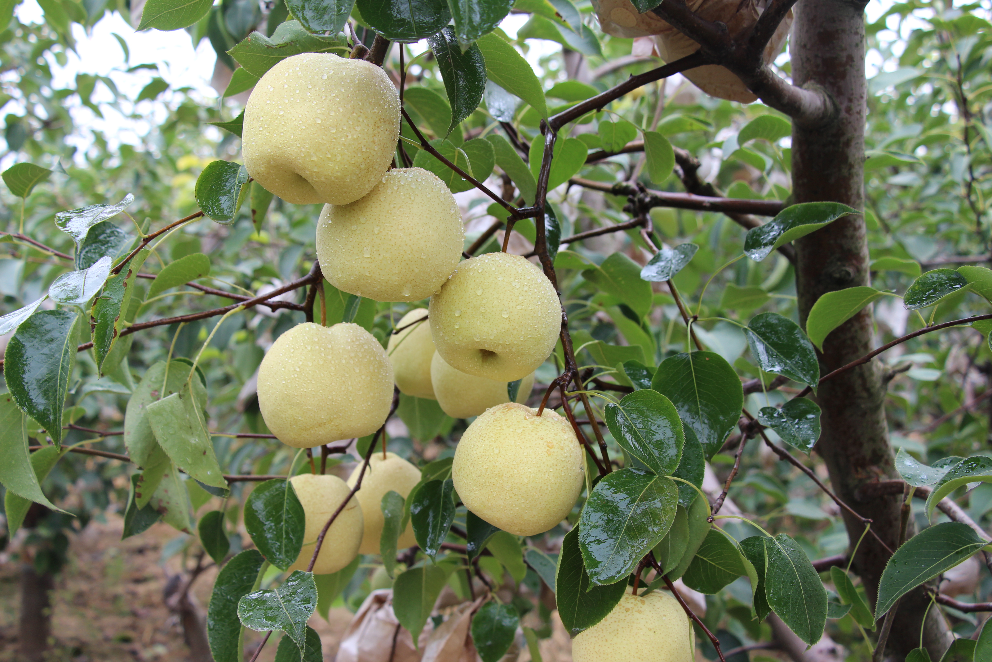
### How far away from the viewer does the pear with water droplet @ (321, 128) sit?
A) 76 cm
B) 155 cm
C) 38 cm
D) 18 cm
C) 38 cm

### How much is the distance from the green leaf @ (283, 47) to the pear with water droplet @ (321, 128)?
A) 8 cm
B) 2 cm
C) 5 cm
A) 8 cm

### Is it the wet glossy leaf @ (792, 226) or the green leaf @ (283, 47) that's closer to the camera?
A) the wet glossy leaf
B) the green leaf
B) the green leaf

### Guess how far the surface at (805, 40) is from the lens.
A) 34 cm
B) 61 cm
C) 19 cm
B) 61 cm

### Is the surface at (803, 171) nearer to the camera than the surface at (273, 97), or the other way round?
A) the surface at (803, 171)
B) the surface at (273, 97)
B) the surface at (273, 97)

### the depth at the surface at (364, 408)?
A) 46 cm
B) 80 cm
A) 46 cm

### Compute the norm of the vector from the wet glossy leaf @ (792, 226) to the surface at (805, 40).
A) 5 cm
B) 21 cm
C) 10 cm
B) 21 cm

